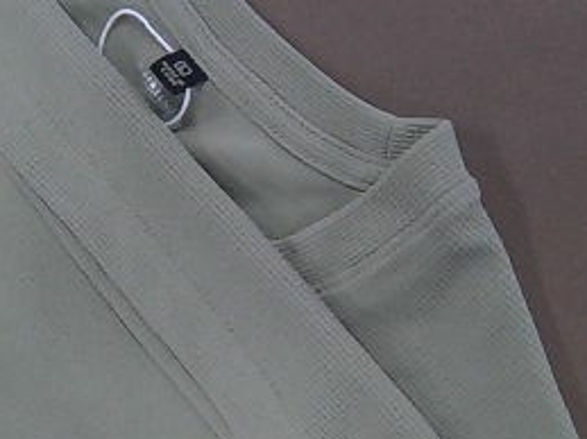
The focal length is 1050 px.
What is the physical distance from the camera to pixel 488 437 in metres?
0.326

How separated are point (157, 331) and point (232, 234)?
43 mm

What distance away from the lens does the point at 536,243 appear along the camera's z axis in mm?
327

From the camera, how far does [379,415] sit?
13.13 inches

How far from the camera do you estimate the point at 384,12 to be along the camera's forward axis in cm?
34.4

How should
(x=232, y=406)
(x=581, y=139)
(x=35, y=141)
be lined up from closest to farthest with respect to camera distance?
1. (x=581, y=139)
2. (x=232, y=406)
3. (x=35, y=141)

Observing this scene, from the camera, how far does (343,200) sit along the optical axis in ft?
1.126

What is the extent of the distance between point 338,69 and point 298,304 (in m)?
0.078

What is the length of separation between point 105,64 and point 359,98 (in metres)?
0.090

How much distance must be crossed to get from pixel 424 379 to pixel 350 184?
2.65 inches

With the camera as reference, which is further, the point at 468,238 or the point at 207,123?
the point at 207,123

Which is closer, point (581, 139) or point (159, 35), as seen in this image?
point (581, 139)

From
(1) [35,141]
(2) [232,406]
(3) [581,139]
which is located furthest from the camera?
(1) [35,141]

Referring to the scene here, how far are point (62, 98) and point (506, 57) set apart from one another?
15.1 cm

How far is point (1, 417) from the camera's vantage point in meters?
0.375

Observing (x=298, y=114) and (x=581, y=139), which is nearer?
(x=581, y=139)

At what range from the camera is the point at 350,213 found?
342mm

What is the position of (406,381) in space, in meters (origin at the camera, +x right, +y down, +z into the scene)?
(0.036, 0.052, 0.334)

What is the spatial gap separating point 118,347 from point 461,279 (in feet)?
0.390

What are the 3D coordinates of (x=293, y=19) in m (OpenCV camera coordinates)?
(0.000, -0.066, 0.352)

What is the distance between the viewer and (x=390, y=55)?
13.49 inches

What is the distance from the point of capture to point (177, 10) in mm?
362

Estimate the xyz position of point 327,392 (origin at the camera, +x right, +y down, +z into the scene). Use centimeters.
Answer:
(1.1, 5.6, 33.8)
